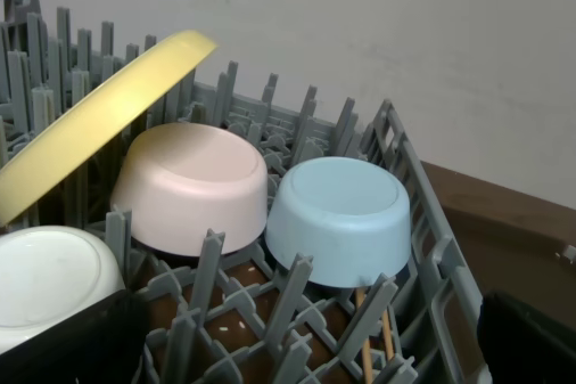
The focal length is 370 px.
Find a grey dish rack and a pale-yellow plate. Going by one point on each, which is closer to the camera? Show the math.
Grey dish rack: pixel (16, 76), depth ≈ 33.0 cm
Pale-yellow plate: pixel (92, 122), depth ≈ 18.2 cm
Comparison: 18.2 < 33.0
Closer: pale-yellow plate
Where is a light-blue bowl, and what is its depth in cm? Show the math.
Location: (340, 209)
Opposite edges: (268, 222), (409, 222)
Apparent size = 409 - 268 = 141 px
Real size ≈ 10.2 cm
Distance from the camera = focal length * real size / apparent size = 370 * 10.2 / 141 = 26.8 cm
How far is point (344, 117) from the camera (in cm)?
51.3
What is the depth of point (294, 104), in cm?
59.6
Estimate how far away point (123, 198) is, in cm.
24.2
